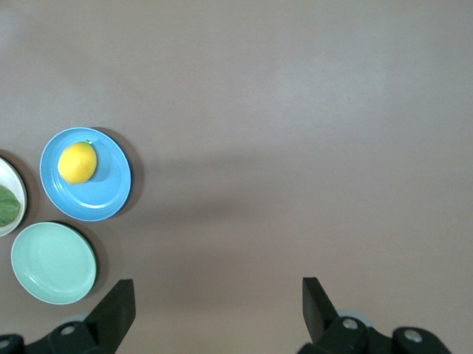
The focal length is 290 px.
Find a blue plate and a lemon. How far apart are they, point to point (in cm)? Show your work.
Blue plate: at (103, 193), depth ≈ 59.7 cm
Lemon: at (77, 162), depth ≈ 54.3 cm
Difference in the image plane ≈ 6.7 cm
Depth difference = 59.7 - 54.3 = 5.4 cm
Straight-line distance = sqrt(difference in the image plane^2 + depth difference^2) = sqrt(6.7^2 + 5.4^2) = 8.6 cm
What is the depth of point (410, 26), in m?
0.489
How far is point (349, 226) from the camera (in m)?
0.563
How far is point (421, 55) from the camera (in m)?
0.495
